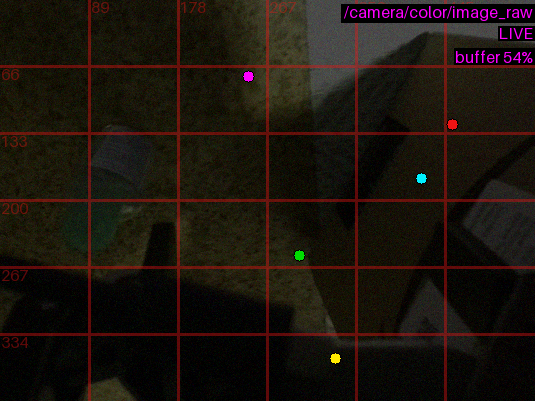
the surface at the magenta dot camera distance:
29 cm.
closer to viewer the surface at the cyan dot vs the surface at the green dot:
The surface at the cyan dot.
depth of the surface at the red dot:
24 cm.
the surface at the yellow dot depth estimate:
10 cm.
